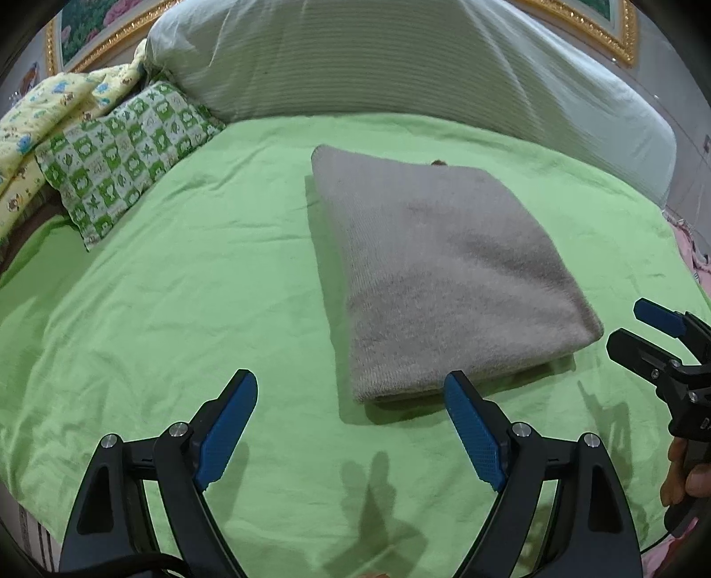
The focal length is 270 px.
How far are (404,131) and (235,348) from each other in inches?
17.68

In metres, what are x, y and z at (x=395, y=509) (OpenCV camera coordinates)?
(0.029, 0.144, 0.142)

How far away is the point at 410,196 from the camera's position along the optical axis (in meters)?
0.240

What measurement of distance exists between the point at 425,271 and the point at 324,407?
0.123 m

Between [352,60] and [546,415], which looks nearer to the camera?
[546,415]

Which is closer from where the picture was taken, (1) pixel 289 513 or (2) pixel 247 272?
(1) pixel 289 513

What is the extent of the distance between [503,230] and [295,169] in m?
0.307

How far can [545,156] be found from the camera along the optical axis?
1.390 feet

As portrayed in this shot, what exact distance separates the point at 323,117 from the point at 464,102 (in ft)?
0.939

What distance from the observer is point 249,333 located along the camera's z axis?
22.4 cm

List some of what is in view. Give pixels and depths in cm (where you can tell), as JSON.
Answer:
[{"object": "green bed sheet", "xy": [177, 311], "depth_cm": 23.4}, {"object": "grey fleecy garment", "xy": [436, 276], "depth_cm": 18.9}, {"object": "large striped white pillow", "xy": [400, 62]}, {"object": "yellow patterned quilt", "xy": [48, 111]}, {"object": "green checked pillow", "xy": [124, 150]}]

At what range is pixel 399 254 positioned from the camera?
19.8cm

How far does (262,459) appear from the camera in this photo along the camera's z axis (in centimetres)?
16.2

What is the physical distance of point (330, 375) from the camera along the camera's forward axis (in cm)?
20.4

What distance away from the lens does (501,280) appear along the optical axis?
0.198 m

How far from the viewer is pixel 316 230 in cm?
30.3

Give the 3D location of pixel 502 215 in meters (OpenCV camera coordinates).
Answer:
(0.146, -0.079, 0.231)

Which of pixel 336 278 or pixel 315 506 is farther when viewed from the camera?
pixel 336 278
